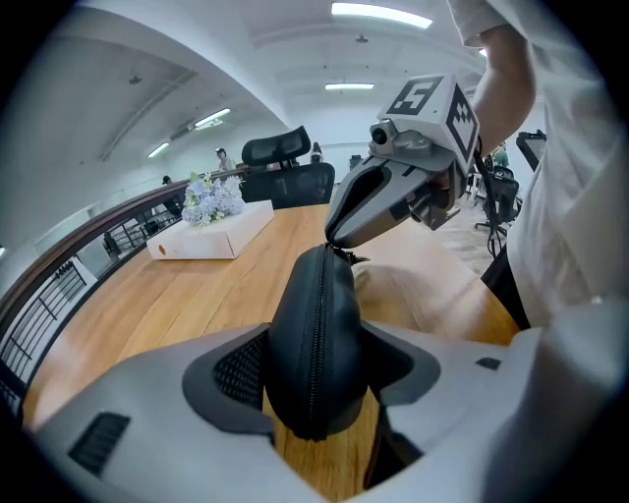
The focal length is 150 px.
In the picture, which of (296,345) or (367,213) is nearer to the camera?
(296,345)

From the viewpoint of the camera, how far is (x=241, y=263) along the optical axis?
0.256 metres

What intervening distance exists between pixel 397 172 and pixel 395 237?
19.3 cm

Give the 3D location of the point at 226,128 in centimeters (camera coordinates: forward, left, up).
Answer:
(332.5, 260.5, 368.6)

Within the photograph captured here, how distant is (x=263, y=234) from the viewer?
0.360m

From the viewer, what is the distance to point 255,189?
74.7 centimetres

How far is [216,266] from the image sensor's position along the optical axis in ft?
0.837

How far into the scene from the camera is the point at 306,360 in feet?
0.232

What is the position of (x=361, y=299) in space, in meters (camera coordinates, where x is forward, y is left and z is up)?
(0.168, -0.057, -0.058)

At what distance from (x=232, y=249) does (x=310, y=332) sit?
0.237m

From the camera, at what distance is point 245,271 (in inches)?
9.28

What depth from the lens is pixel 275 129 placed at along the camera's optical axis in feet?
11.434

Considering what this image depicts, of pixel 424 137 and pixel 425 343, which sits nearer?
pixel 425 343

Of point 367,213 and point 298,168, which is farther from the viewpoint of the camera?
point 298,168

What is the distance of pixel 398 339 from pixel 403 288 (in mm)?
117

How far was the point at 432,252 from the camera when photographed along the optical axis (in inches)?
8.76

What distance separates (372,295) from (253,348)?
0.144 metres
